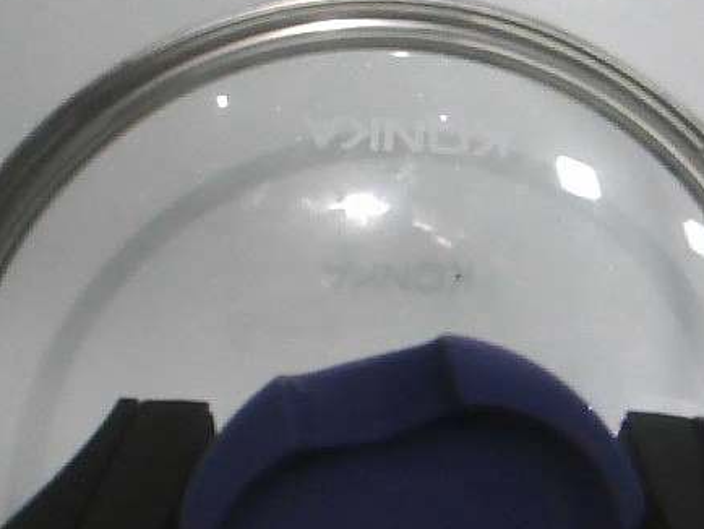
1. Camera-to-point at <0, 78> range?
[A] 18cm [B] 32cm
A
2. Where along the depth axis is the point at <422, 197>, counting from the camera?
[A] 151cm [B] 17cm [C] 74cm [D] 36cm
B
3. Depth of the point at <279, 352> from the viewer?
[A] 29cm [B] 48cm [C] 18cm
C
